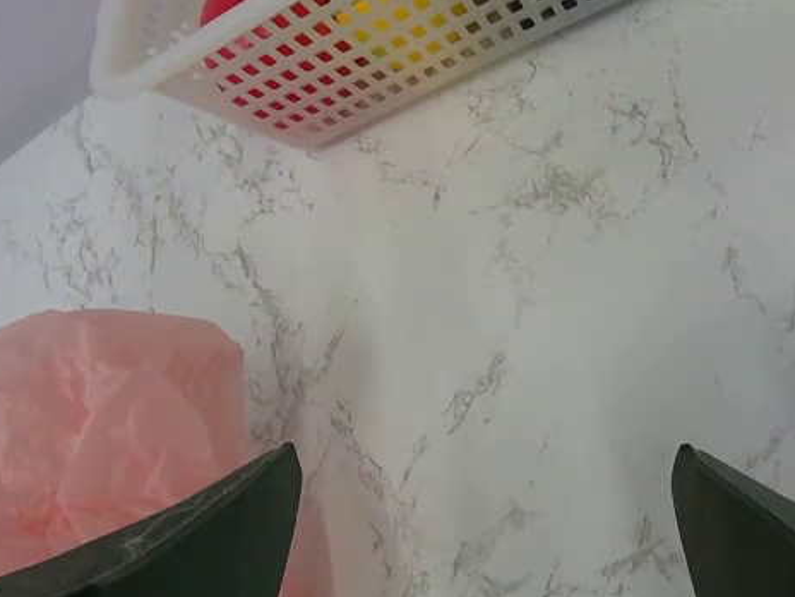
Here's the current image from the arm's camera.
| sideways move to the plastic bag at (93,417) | Left 0.131 meters. |
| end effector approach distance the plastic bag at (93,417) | 0.052 meters. |
